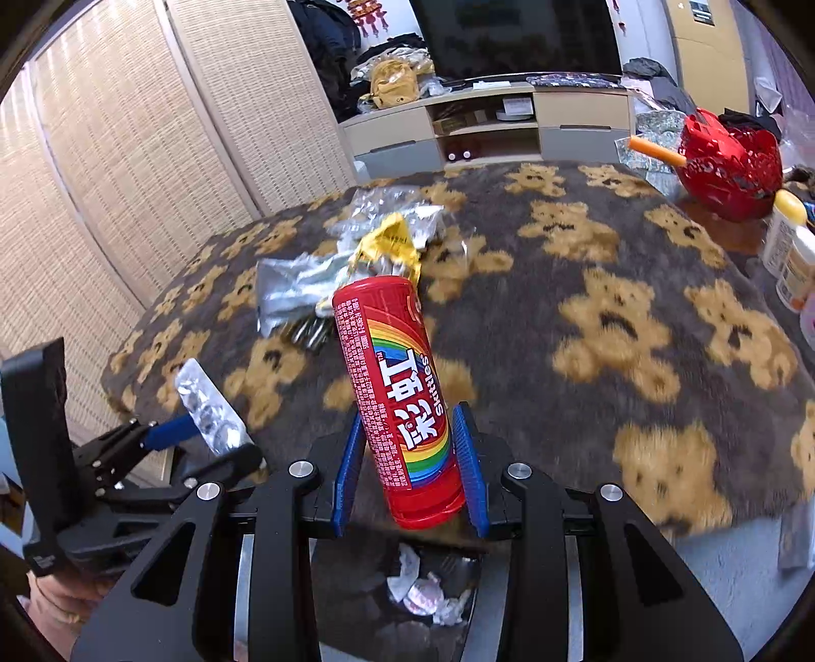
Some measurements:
If both were the same real size, which would look bigger in the photo: the red tube located at column 383, row 336 or the yellow wrapper located at column 391, row 240?
=> the red tube
A robot reported the yellow wrapper located at column 391, row 240 as the more distant object compared with the red tube located at column 383, row 336. Was that report accurate?
=> yes
